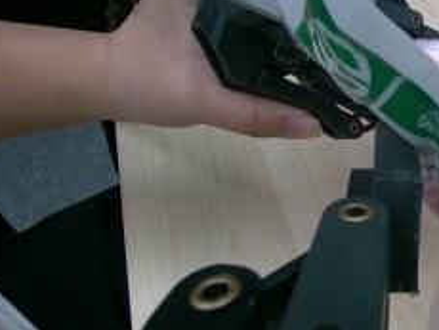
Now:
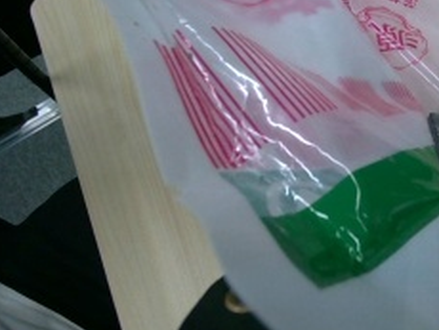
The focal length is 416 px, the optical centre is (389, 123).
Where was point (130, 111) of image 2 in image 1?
[185, 153]
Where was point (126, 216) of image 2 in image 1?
[163, 258]
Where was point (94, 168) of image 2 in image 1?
[139, 201]
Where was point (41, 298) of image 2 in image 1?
[35, 318]
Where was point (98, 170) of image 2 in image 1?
[143, 204]
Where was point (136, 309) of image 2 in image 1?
out of view
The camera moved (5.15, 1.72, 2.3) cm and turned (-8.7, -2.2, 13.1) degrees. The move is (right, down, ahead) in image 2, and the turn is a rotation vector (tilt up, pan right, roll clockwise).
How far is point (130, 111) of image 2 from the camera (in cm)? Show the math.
Same point in image 1: (185, 153)
Lens distortion: small
Corrected for the turn = (185, 153) rotated by (8.7, 2.2, -13.1) degrees = (210, 133)
Disparity in x = 210 - 130 = 80 px
Pixels from centre = 210 - 389 = -179 px
Depth = (focal length × move right - pixels from centre × move ahead) / disparity = (416 × 5.15 - (-179) × 2.3) / 80 = (2142.4 - (-411.7)) / 80 = 2554.1 / 80 = 31.9 cm
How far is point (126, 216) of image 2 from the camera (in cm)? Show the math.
Same point in image 1: (163, 258)
Lens distortion: small
Corrected for the turn = (163, 258) rotated by (8.7, 2.2, -13.1) degrees = (220, 232)
Disparity in x = 220 - 126 = 94 px
Pixels from centre = 220 - 389 = -169 px
Depth = (focal length × move right - pixels from centre × move ahead) / disparity = (416 × 5.15 - (-169) × 2.3) / 94 = (2142.4 - (-388.7)) / 94 = 2531.1 / 94 = 26.9 cm
